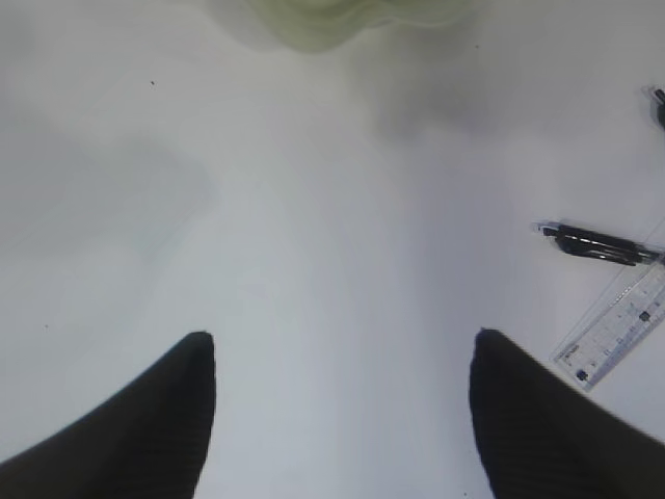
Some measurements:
Say whether the pen at pixel x=592, y=241 is left of the gripper. (Y/N)
Answer:
N
Still short of the pen at pixel x=592, y=241 after the jaws advance 28cm straight ahead? (Y/N)
Answer:
N
